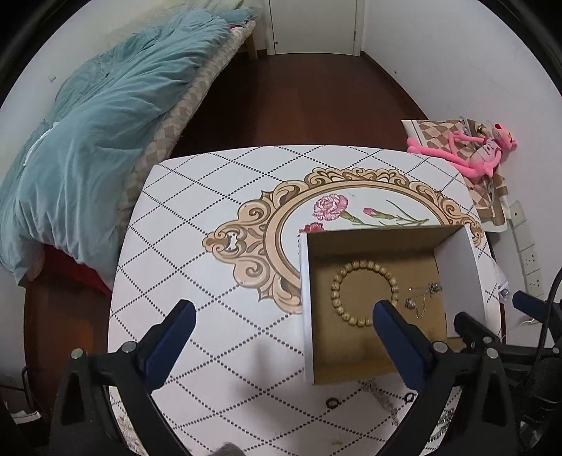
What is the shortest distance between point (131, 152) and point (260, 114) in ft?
3.20

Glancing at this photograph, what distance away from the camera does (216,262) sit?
0.807ft

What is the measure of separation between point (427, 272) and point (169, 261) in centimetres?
32.4

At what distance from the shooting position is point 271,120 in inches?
41.30

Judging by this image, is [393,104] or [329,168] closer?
[329,168]

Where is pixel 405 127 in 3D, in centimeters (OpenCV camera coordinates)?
(51.3, -46.3, 70.4)

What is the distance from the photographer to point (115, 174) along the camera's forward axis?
0.26 metres

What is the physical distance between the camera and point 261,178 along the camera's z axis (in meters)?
0.29

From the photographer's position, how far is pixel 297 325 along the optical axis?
211mm

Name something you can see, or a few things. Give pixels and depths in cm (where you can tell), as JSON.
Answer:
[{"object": "teal duvet", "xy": [87, 140]}, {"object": "cardboard box", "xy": [305, 298], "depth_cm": 15.4}]

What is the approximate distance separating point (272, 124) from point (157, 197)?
0.93 m

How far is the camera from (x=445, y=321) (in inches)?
7.59

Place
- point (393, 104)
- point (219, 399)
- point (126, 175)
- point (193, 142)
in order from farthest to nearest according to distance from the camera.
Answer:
1. point (393, 104)
2. point (193, 142)
3. point (126, 175)
4. point (219, 399)

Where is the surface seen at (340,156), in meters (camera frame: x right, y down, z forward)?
(0.088, -0.124, 0.302)

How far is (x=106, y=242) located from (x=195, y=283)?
166 mm

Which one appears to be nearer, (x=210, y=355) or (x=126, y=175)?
(x=210, y=355)

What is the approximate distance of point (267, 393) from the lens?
0.597ft

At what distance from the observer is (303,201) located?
0.27 meters
